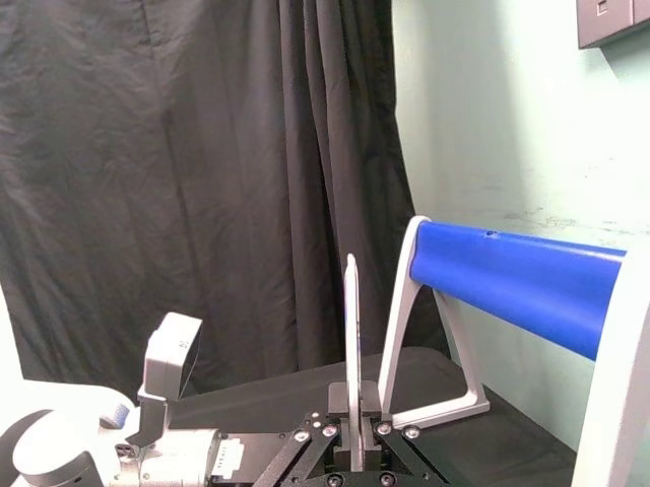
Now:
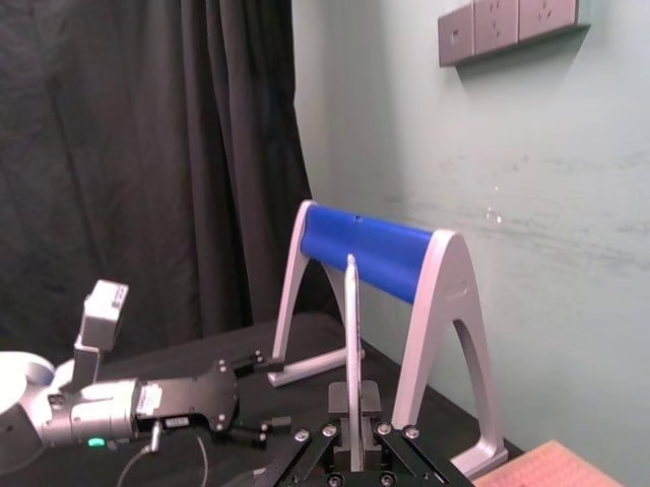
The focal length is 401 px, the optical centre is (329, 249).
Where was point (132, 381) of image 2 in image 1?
[211, 433]
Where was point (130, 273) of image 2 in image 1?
[230, 297]
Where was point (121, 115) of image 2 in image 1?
[224, 141]
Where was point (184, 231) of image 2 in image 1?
[282, 255]
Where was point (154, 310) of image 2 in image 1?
[253, 336]
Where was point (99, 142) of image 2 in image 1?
[204, 169]
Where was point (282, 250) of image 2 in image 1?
[384, 274]
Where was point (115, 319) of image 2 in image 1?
[180, 362]
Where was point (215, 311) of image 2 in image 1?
[312, 340]
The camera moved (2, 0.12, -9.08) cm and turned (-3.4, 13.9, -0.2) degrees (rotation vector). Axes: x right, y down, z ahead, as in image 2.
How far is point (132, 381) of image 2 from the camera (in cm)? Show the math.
Same point in image 1: (211, 433)
Lens distortion: small
With the camera's turn undone = (211, 433) rotated by (3.4, -13.9, 0.2) degrees = (99, 422)
Parallax in y = 422 − 381 = 41 px
Pixels from centre = 422 − 249 = 173 px
Depth = (focal length × move down − pixels from centre × move ahead) / parallax = (401 × 0.12 − 173 × (-9.08)) / 41 = (48.12 − (-1570.84)) / 41 = 1618.96 / 41 = 39.5 cm
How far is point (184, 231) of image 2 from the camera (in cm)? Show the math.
Same point in image 1: (282, 255)
Lens distortion: small
With the camera's turn undone = (282, 255) rotated by (3.4, -13.9, 0.2) degrees = (178, 230)
Parallax in x = 178 − 184 = -6 px, too small to triangulate
Depth by eye ≈ 113.4 cm
